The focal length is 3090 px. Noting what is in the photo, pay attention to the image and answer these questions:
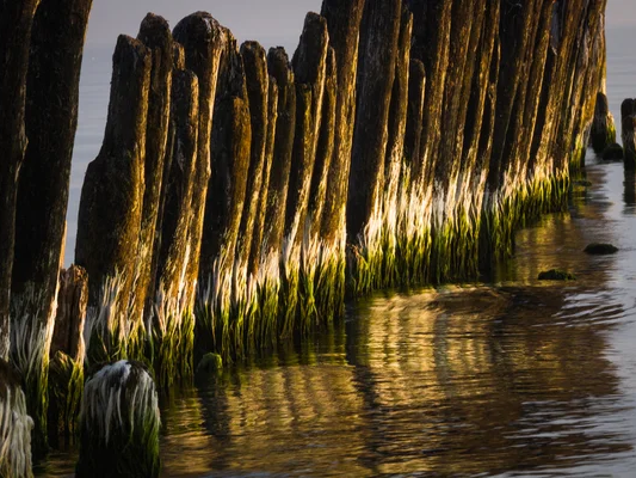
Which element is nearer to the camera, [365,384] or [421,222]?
[365,384]

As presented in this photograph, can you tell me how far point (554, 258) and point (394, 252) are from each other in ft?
15.1

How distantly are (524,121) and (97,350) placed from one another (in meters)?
17.0

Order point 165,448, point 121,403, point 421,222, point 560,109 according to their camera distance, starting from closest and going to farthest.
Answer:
point 121,403, point 165,448, point 421,222, point 560,109

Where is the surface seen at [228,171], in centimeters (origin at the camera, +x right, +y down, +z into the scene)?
(-51, -38, 1751)

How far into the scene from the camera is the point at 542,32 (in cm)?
3238

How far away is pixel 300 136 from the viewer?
1961 centimetres

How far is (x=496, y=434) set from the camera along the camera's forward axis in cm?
1448

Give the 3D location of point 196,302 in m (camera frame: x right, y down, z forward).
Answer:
(-0.68, 0.36, 17.41)

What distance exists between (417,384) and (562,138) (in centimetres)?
2120

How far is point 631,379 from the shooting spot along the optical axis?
55.7ft

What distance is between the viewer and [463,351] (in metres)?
19.0

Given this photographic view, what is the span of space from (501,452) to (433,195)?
464 inches

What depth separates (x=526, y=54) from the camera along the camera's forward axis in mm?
31035

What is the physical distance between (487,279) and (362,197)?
10.2ft

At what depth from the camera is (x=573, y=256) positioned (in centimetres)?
2813

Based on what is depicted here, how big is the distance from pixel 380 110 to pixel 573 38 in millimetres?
15452

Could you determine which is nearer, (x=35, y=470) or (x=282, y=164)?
(x=35, y=470)

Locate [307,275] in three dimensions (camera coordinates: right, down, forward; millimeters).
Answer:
(-70, 237, 20141)

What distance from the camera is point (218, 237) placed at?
17.5 meters

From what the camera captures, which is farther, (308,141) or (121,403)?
(308,141)

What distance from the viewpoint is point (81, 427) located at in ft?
40.0

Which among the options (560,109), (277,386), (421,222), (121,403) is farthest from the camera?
(560,109)
